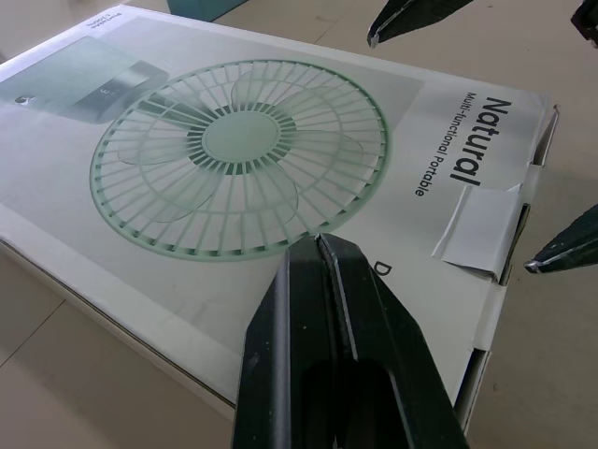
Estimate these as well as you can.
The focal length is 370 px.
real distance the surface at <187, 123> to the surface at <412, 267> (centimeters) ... 9.9
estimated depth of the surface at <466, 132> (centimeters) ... 12.9
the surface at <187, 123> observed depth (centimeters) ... 14.1
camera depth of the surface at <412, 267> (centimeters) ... 9.8
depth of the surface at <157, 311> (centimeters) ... 9.3
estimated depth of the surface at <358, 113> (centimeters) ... 14.0
